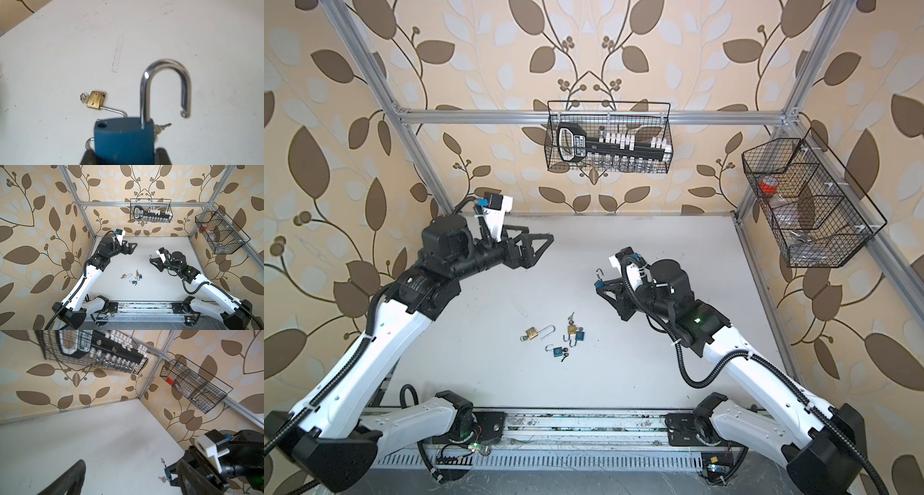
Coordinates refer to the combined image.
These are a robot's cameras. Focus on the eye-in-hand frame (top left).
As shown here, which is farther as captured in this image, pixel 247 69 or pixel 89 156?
pixel 247 69

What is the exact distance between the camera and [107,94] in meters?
0.437

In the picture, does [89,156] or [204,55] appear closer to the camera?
[89,156]

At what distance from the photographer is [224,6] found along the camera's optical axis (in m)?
0.462

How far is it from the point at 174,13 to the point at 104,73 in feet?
0.657

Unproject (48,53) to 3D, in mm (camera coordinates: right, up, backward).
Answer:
(-200, 67, -532)

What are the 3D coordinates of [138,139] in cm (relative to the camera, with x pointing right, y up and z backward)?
(0.3, -2.0, -9.4)

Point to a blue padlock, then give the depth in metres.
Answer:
(123, 143), 0.094 metres

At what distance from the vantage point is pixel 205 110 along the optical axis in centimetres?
37.5

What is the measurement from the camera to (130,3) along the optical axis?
542mm

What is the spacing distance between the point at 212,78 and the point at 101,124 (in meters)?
0.334

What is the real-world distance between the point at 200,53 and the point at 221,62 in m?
0.040

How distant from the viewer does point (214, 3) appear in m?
0.473

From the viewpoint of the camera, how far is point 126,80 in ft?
1.444

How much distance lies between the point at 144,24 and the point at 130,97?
0.545 ft

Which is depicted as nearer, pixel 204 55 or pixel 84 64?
pixel 204 55

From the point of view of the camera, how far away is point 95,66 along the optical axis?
47.6 centimetres

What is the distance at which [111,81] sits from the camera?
1.466ft
